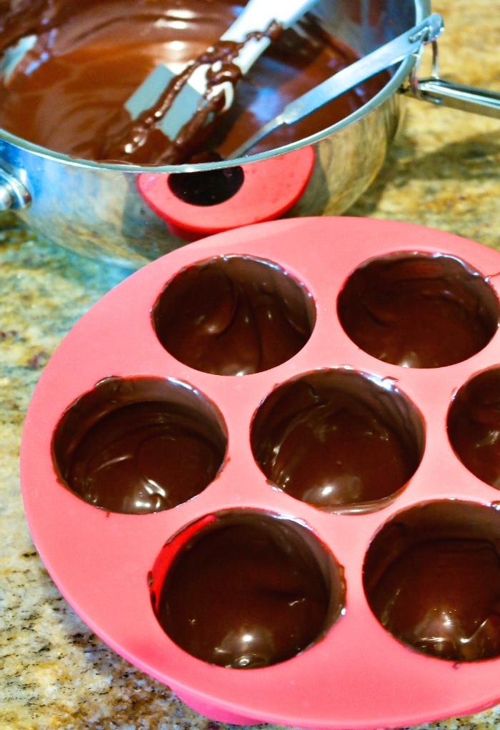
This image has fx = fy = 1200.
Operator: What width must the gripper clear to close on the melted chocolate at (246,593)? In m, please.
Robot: 0.07 m.
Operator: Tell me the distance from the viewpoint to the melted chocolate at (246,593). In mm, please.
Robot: 451 mm.
